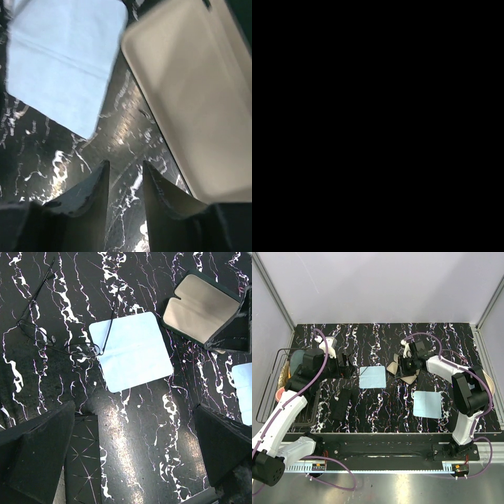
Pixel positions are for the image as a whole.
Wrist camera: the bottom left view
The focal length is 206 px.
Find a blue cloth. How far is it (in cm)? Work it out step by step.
Pixel: (133, 352)
Edges: (120, 317), (141, 384)
Span in the image = √((141 - 120)² + (384 - 317)²) = 70 px
Actual span ≈ 13.5 cm
Distance from the camera = focal length × actual span / span in the image = 206 × 13.5 / 70 = 39.7 cm
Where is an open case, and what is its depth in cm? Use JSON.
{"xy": [198, 307], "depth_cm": 44.5}
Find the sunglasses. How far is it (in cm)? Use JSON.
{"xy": [38, 331], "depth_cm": 34.8}
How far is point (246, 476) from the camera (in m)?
0.079
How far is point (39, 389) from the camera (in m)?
0.335
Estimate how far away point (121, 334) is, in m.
0.393
